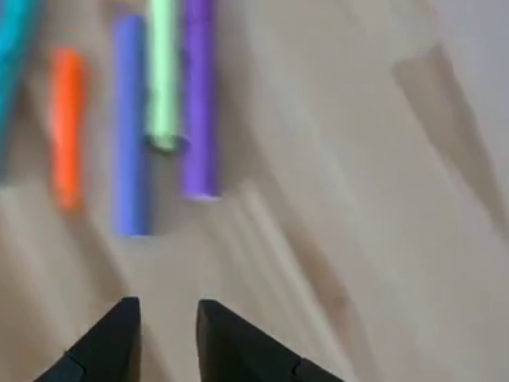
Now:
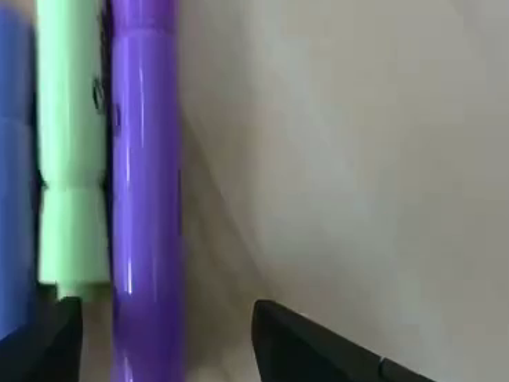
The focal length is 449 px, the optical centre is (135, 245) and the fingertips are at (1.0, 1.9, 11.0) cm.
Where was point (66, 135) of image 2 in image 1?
[165, 66]
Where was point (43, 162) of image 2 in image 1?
[151, 80]
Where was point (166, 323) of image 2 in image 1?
[211, 156]
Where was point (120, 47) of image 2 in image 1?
[190, 30]
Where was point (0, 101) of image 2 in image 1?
[133, 54]
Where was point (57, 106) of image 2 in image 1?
[160, 54]
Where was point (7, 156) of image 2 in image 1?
[134, 78]
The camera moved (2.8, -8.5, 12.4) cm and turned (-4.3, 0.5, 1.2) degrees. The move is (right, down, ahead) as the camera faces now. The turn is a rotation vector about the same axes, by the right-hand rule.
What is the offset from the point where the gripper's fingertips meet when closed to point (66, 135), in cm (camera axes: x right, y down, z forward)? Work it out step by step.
Same point in image 1: (165, 66)
Lens distortion: small
Without the rotation = (165, 66) rotated by (4.3, -0.5, -1.2) degrees = (158, 25)
Disparity in y = 25 - 135 = -110 px
Pixels from centre = 25 - 245 = -220 px
Depth = (focal length · move down - pixels from centre · move ahead) / disparity = (449 · (-8.5) - (-220) · 12.4) / (-110) = (-3816.5 - (-2728)) / (-110) = -1088.5 / (-110) = 9.9 cm
Right of the camera = (x - centre x) · depth / focal length = (66 - 135) · 9.9 / 449 = -1.5 cm
Down from the camera = (y - centre y) · depth / focal length = (135 - 245) · 9.9 / 449 = -2.4 cm
Offset = (right, down, depth) - fingertips = (-1.5, -2.4, 9.9) - (1.0, 1.9, 11.0) = (-2.5, -4.3, -1.1) cm
If I closed now, would that point be between the fingertips? no
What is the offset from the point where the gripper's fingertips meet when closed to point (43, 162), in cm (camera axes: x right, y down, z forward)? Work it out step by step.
Same point in image 1: (151, 80)
Lens distortion: small
Without the rotation = (151, 80) rotated by (4.3, -0.5, -1.2) degrees = (144, 40)
Disparity in y = 40 - 162 = -122 px
Pixels from centre = 40 - 245 = -205 px
Depth = (focal length · move down - pixels from centre · move ahead) / disparity = (449 · (-8.5) - (-205) · 12.4) / (-122) = (-3816.5 - (-2542)) / (-122) = -1274.5 / (-122) = 10.4 cm
Right of the camera = (x - centre x) · depth / focal length = (43 - 135) · 10.4 / 449 = -2.1 cm
Down from the camera = (y - centre y) · depth / focal length = (162 - 245) · 10.4 / 449 = -1.9 cm
Offset = (right, down, depth) - fingertips = (-2.1, -1.9, 10.4) - (1.0, 1.9, 11.0) = (-3.1, -3.8, -0.6) cm
If I closed now, would that point be between the fingertips? no
